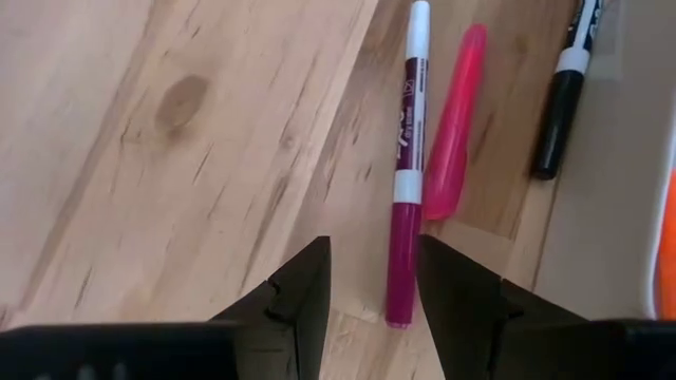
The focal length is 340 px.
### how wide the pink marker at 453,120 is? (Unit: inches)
0.5 inches

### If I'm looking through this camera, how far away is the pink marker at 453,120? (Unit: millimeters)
138 millimeters

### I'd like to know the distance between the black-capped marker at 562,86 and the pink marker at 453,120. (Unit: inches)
2.0 inches

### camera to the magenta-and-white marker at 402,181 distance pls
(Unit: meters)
0.133 meters

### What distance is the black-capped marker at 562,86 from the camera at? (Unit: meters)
0.142 meters

